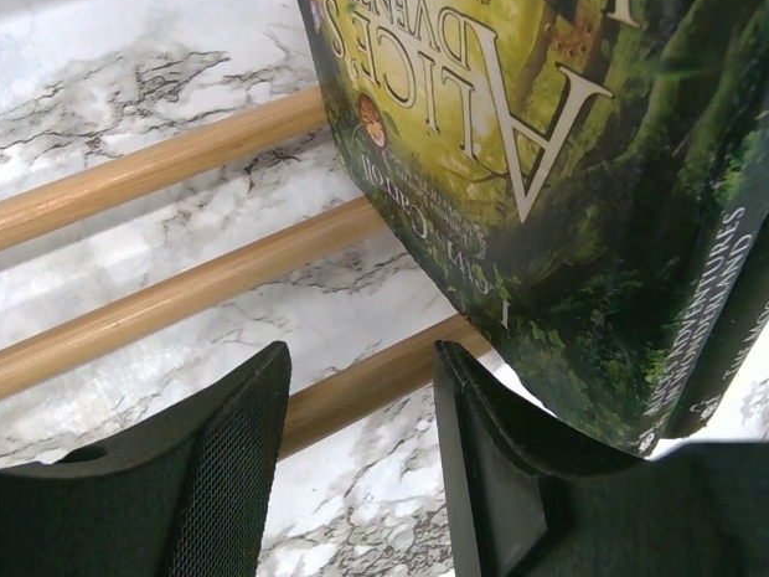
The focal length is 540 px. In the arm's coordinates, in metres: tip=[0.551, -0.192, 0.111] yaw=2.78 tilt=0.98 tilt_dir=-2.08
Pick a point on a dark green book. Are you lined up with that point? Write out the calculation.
Dark green book: pixel (569, 118)
Going straight down, the gripper lands at: (321, 345)
Gap right in the picture ≈ 0.017 m
Gap up in the picture ≈ 0.038 m
Picture right, in the arm's axes = (cos(yaw), sin(yaw)) = (cos(2.78), sin(2.78)) = (-0.935, 0.354)
Picture up, in the arm's axes = (-sin(yaw), cos(yaw)) = (-0.354, -0.935)
Move = gap right * picture right + gap up * picture up = 0.017 * (-0.935, 0.354) + 0.038 * (-0.354, -0.935) = (-0.029, -0.030) m
New position = tip + move = (0.551, -0.192) + (-0.029, -0.030) = (0.522, -0.222) m
Length of the move = sqrt((-0.029)^2 + (-0.030)^2) = 0.042 m
Lined up (within 0.02 m)? 0.042 >= 0.02, so no
